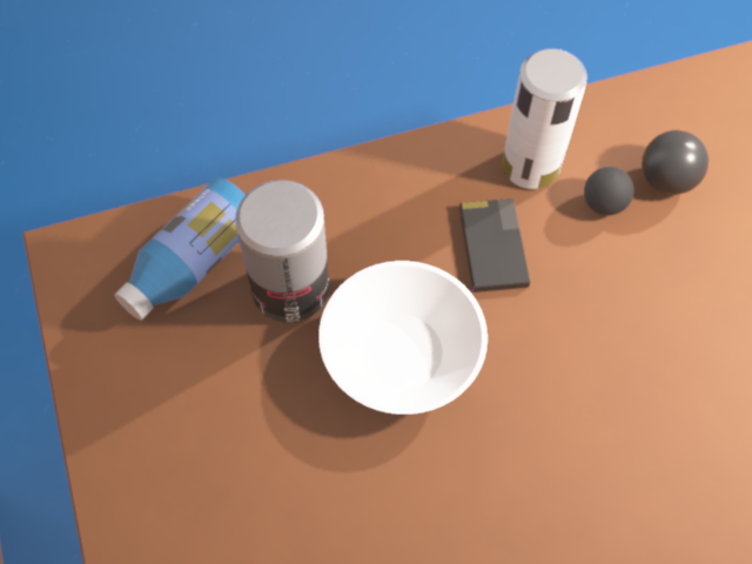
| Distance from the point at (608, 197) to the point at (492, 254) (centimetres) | 11.0 |
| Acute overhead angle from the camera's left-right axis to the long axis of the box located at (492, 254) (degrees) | 84 |
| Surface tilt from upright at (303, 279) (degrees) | 0 |
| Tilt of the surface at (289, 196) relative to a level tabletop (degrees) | 0 |
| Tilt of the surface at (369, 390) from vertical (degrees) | 42 |
